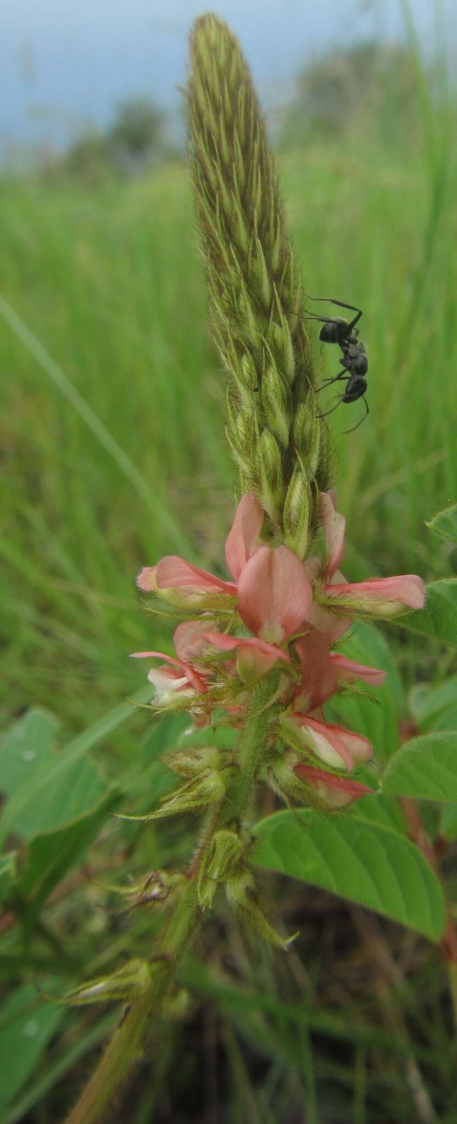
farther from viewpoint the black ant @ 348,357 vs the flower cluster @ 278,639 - The black ant.
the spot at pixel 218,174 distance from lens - 4.0 in.
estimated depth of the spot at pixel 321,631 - 3.9 in.
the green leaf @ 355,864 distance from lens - 4.5 in.
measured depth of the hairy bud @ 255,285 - 4.0 in.
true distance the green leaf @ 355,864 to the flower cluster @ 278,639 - 1.2 in.
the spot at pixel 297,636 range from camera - 3.8 in.
